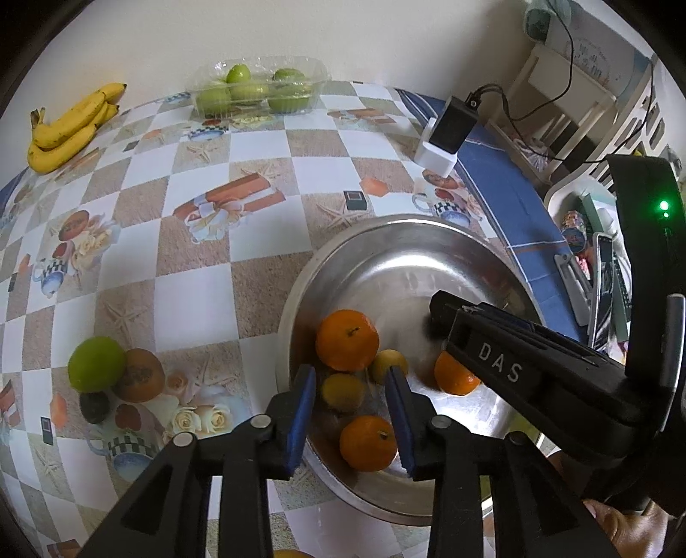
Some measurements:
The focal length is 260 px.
Point to a brown fruit, then give the depth in cm.
(139, 380), 14.1 cm
Measure how far the point at (209, 455) and the point at (304, 389) are from each other. Answer in a sentence.
That's roughly 4.7 cm.
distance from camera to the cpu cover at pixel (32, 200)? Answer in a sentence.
I can't find the cpu cover in this picture.
